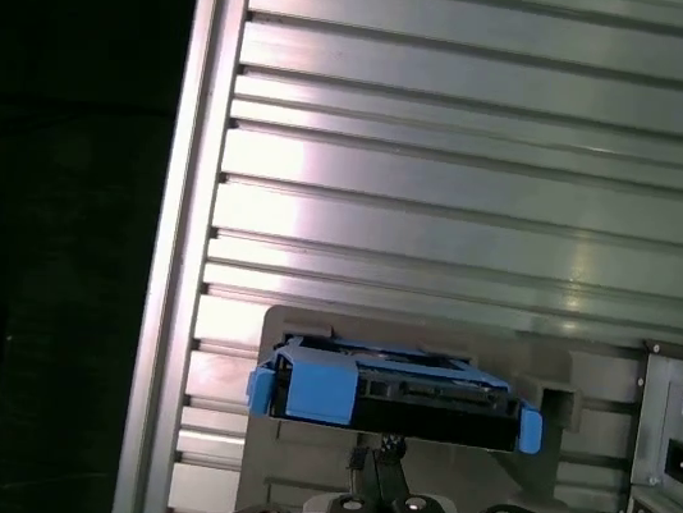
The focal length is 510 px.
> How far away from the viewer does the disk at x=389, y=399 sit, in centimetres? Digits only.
20.2
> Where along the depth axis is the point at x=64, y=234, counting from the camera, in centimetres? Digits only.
119.1
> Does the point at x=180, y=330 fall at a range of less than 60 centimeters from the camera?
Yes
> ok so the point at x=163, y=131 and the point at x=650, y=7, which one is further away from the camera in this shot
point at x=163, y=131
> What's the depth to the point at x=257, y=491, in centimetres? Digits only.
33.8
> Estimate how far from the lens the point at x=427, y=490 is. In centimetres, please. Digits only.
34.5
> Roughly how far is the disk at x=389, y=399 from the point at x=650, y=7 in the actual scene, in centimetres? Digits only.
36.1
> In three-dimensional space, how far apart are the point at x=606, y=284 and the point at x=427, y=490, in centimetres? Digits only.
19.5
